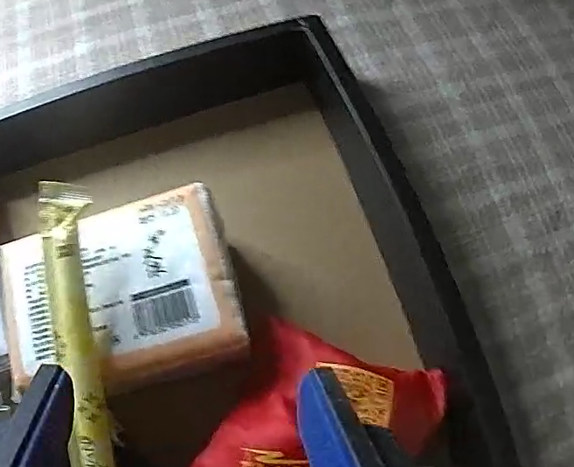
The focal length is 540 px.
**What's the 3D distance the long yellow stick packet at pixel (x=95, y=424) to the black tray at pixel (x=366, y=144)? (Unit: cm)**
18.5 cm.

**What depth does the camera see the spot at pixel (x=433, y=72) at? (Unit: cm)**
35.1 cm.

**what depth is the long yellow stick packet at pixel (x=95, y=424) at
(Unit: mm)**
208 mm.

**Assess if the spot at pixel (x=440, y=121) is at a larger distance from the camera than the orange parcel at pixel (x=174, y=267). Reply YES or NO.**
YES.

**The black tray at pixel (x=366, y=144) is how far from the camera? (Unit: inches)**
10.7 in.

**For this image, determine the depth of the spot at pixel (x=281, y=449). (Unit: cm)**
20.5 cm.

